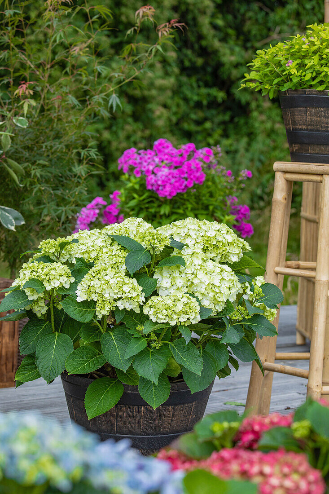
- How far away does the hydrangea leaf at (52,355) sit from the point where this was shot?
- 1.61 meters.
- How far away does the bamboo leg at (273,260) sit from the point where this was shot?
- 1.94 meters.
- How far away does the black wooden barrel planter at (138,413) sit from the point where this was shot?
- 1.64 meters.
